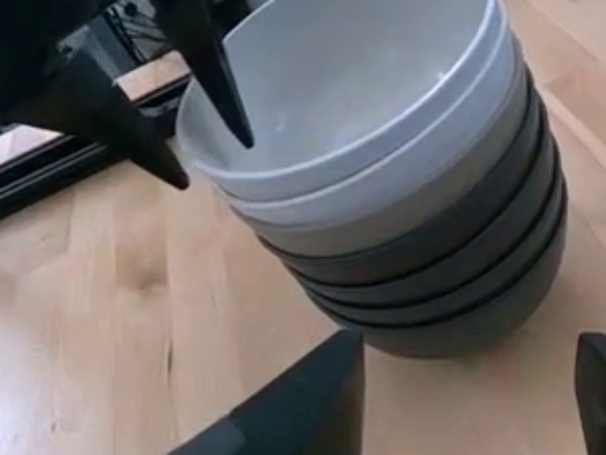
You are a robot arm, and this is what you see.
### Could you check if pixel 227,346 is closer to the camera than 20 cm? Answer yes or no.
No

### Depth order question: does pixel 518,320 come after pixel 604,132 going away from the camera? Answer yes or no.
No

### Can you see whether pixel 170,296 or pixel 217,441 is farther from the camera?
Pixel 170,296

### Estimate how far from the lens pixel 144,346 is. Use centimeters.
48.6 cm

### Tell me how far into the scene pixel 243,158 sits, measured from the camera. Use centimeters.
32.9 cm

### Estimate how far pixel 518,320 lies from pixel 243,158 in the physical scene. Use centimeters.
15.5 cm

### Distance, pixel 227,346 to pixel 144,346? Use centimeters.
7.2 cm

